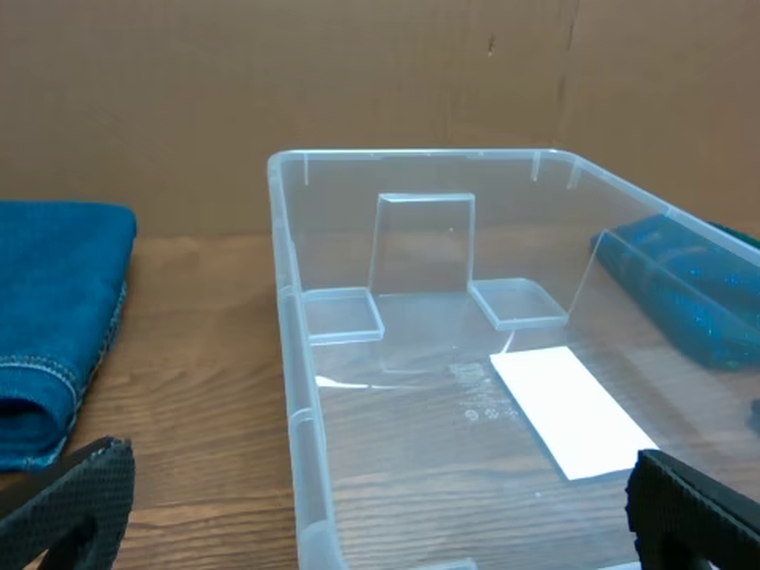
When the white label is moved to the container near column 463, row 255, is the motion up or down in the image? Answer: up
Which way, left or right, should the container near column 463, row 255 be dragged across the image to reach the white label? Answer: right
